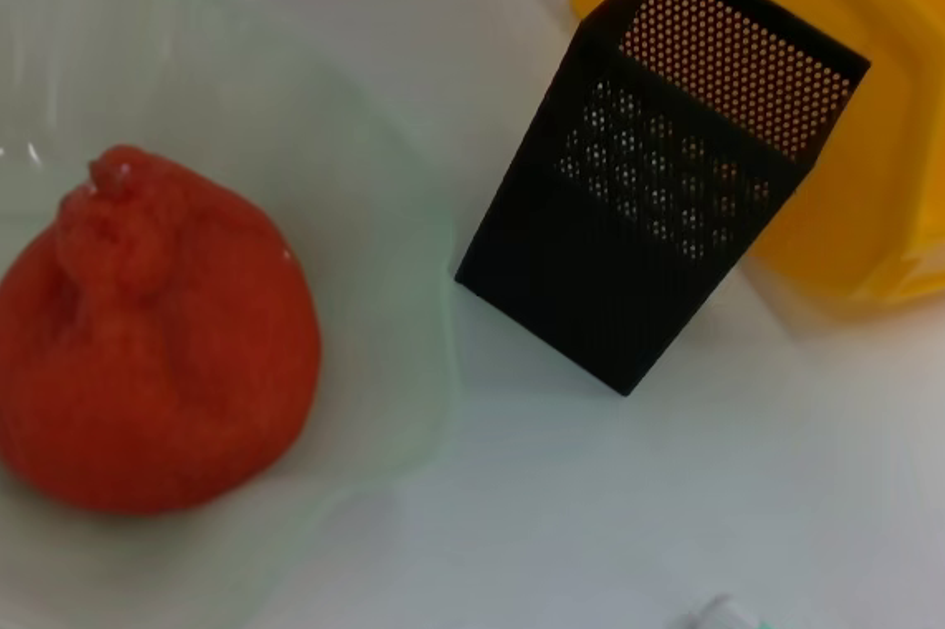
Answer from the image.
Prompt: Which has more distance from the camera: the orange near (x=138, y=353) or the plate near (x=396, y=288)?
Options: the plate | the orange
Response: the plate

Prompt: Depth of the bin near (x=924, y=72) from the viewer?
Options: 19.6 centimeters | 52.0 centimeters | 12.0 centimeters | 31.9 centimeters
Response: 31.9 centimeters

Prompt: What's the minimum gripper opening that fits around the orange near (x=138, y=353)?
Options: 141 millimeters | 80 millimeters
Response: 80 millimeters

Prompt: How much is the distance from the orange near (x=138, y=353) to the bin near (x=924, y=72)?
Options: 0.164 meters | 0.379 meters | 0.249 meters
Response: 0.249 meters

